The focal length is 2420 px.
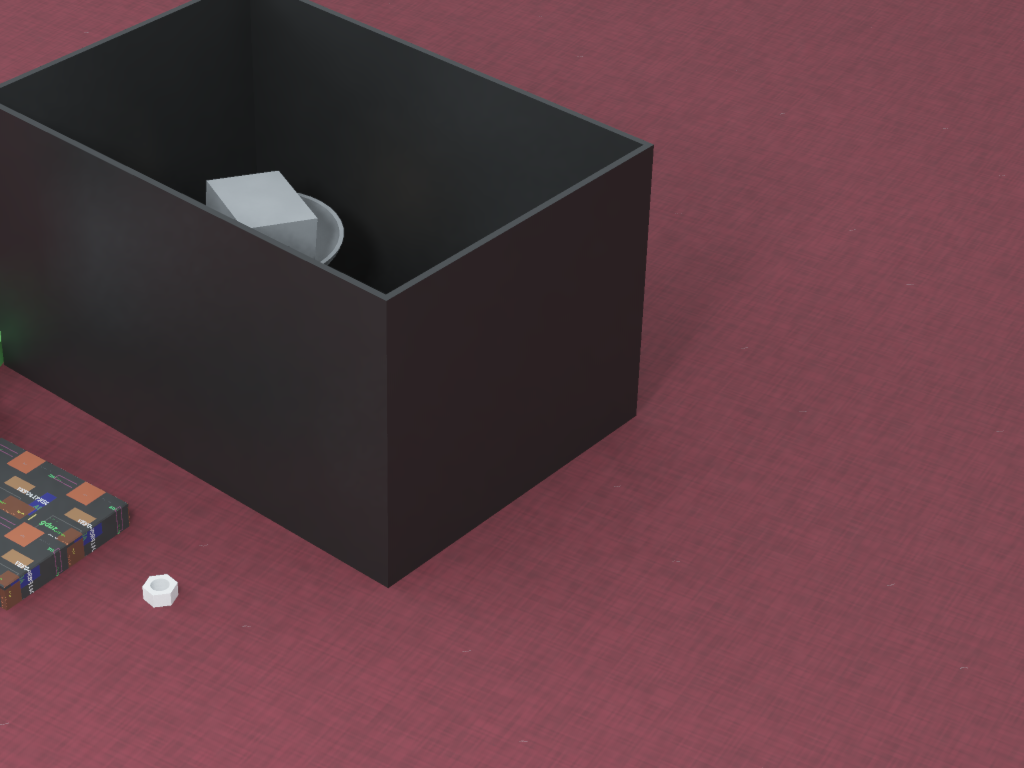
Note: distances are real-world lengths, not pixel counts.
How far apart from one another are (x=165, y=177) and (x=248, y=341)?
305 mm

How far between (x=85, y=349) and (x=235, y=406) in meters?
0.151

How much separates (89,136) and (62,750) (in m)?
0.495

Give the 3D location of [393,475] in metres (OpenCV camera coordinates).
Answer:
(-0.074, 0.057, 1.513)

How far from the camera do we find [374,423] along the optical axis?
149.3 centimetres

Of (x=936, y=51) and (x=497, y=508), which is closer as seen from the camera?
(x=497, y=508)

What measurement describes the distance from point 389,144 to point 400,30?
0.476 meters

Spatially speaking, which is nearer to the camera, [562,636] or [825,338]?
[562,636]

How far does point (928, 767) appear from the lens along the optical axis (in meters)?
1.434

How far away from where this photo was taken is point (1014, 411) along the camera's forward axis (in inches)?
68.51

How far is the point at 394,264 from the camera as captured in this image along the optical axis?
1.823 m

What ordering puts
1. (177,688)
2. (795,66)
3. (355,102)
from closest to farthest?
1. (177,688)
2. (355,102)
3. (795,66)

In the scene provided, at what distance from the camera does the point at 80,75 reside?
1.697 meters

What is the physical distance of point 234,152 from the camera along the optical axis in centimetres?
185.6

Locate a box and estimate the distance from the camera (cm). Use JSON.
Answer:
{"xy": [48, 521], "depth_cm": 157.5}

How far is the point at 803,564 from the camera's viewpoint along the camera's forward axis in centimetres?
158.9

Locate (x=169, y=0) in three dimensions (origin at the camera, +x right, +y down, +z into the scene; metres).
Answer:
(-0.320, -0.358, 2.259)

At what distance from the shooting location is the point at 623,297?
64.80 inches
